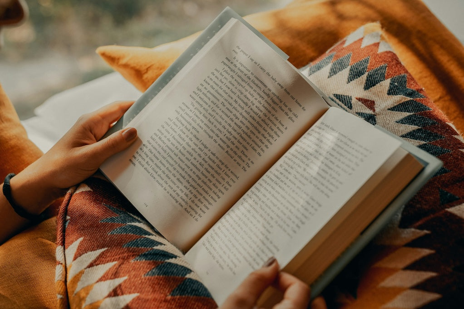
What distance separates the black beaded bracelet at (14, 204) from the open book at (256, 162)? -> 27.1 cm
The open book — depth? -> 42.9 cm
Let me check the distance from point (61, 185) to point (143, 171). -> 10.1 cm
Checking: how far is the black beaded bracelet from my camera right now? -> 48.9 cm
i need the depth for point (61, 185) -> 48.0 cm
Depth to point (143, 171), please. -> 44.7 cm
